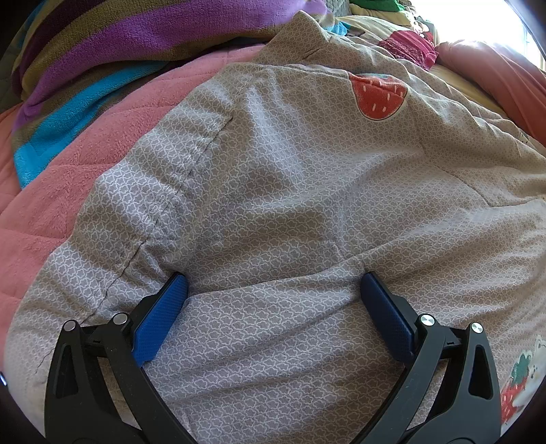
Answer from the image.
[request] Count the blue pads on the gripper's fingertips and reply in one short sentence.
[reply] There are two blue pads.
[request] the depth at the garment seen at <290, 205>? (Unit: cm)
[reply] 9.9 cm
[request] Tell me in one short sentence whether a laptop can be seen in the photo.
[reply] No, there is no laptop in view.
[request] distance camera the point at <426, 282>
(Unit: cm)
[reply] 7.9 cm
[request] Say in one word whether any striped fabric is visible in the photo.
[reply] Yes
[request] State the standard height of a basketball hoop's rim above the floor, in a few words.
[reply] 10 feet (about 3.05 metres)
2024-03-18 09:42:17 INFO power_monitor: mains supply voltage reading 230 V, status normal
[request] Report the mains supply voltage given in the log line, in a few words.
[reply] 230 V
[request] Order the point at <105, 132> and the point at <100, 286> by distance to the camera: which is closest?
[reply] the point at <100, 286>
